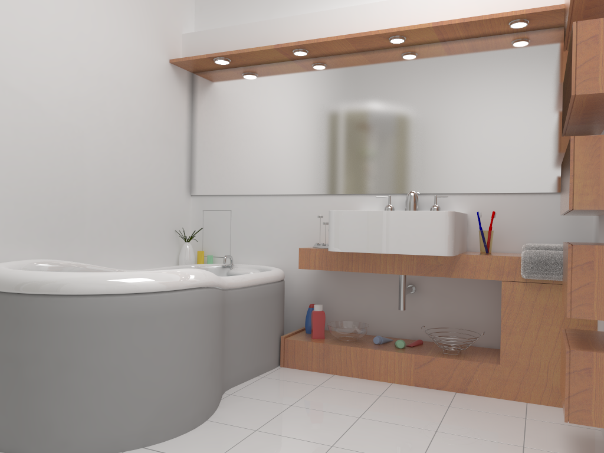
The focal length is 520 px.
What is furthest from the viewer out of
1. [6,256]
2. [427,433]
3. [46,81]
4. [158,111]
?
[158,111]

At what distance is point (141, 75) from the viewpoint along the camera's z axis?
3.30 m

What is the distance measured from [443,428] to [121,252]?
207 centimetres

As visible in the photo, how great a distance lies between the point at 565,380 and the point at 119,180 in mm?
2553

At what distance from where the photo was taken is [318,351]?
2995mm

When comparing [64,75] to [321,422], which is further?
[64,75]

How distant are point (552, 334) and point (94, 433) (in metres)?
2.05

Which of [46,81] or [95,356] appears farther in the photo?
[46,81]

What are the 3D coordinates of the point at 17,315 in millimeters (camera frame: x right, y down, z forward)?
(-1018, 318, 1871)

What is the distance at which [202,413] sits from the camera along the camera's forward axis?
219 cm

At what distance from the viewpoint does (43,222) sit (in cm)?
268

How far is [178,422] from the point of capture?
2.06 m

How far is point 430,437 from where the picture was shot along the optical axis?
2.10 metres

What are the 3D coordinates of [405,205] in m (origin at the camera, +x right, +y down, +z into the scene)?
(0.60, -0.12, 3.05)

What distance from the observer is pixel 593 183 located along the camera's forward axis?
1.72 m

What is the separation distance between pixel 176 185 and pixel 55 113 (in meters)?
1.05

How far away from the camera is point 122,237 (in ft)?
10.4

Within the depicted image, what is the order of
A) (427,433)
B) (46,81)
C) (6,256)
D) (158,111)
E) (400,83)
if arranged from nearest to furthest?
1. (427,433)
2. (6,256)
3. (46,81)
4. (400,83)
5. (158,111)

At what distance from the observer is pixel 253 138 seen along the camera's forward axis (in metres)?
3.58

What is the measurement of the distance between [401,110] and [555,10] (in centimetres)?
94

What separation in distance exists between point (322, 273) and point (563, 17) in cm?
195

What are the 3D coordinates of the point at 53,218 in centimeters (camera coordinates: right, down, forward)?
(-130, -4, 273)

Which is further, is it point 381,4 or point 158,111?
point 158,111
